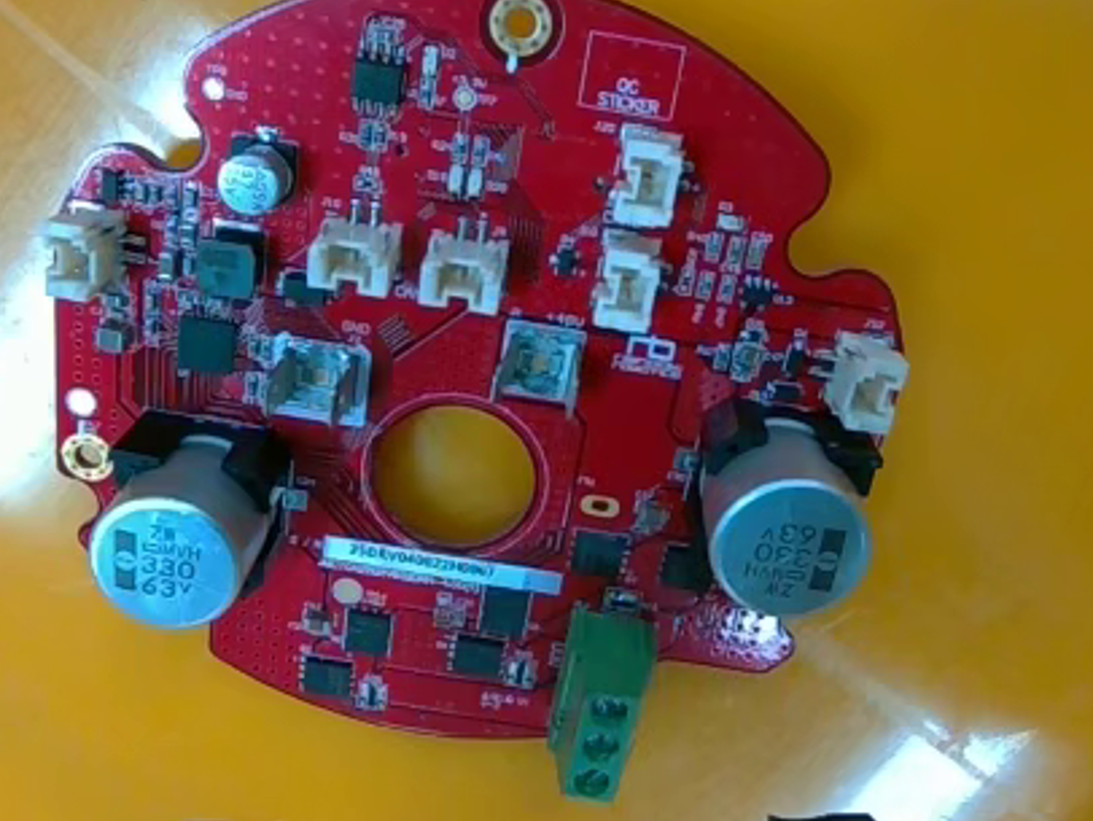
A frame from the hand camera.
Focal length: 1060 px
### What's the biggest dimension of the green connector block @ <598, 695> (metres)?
0.020 metres.

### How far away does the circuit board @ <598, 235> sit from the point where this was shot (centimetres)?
10.8 centimetres.

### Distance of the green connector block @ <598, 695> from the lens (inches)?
4.5 inches.

